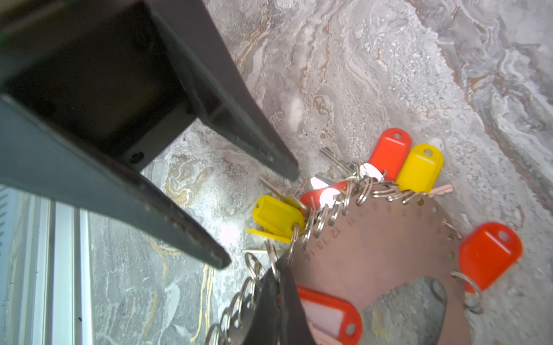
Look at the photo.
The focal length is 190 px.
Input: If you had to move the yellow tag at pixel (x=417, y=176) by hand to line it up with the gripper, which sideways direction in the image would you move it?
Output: left
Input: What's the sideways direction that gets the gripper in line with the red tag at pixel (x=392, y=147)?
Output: right
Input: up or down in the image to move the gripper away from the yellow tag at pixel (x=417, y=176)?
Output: down
